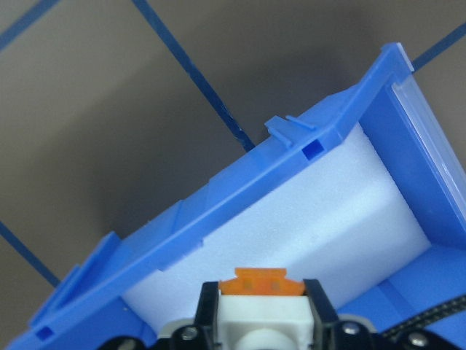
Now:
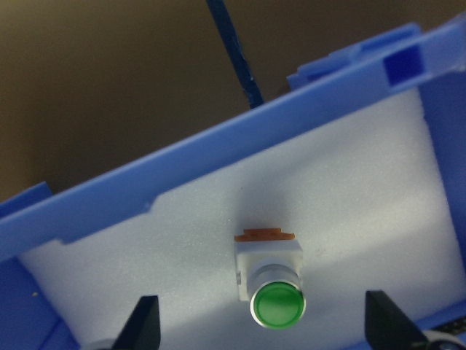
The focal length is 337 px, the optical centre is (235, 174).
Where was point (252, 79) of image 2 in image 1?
[240, 129]
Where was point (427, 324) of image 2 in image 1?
[402, 272]
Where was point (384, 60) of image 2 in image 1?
[302, 149]
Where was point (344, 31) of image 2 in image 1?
[296, 83]
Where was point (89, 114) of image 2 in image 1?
[134, 178]
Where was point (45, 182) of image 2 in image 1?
[114, 231]
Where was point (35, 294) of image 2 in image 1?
[125, 309]
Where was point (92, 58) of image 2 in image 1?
[128, 141]
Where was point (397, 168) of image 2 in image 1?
[354, 170]
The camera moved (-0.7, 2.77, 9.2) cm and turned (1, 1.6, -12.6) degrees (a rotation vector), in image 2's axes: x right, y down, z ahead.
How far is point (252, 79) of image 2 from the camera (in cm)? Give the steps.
Match in image 1: (240, 129)
Lens distortion: small
Without the rotation = (240, 129) rotated by (-1, -1.6, 12.6) degrees = (240, 136)
Disparity in y = 136 − 79 = 57 px
Pixels from centre = 136 − 174 = -38 px
Depth = (focal length × move down − pixels from centre × move ahead) / disparity = (337 × 2.77 − (-38) × 9.2) / 57 = (933.49 − (-349.6)) / 57 = 1283.09 / 57 = 22.5 cm
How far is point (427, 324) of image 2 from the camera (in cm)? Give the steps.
Match in image 1: (402, 272)
Lens distortion: small
Without the rotation = (402, 272) rotated by (-1, -1.6, 12.6) degrees = (366, 310)
Disparity in x = 366 − 427 = -61 px
Pixels from centre = 366 − 235 = 131 px
Depth = (focal length × move right − pixels from centre × move ahead) / disparity = (337 × (-0.7) − 131 × 9.2) / (-61) = (-235.9 − 1205.2) / (-61) = -1441.1 / (-61) = 23.6 cm
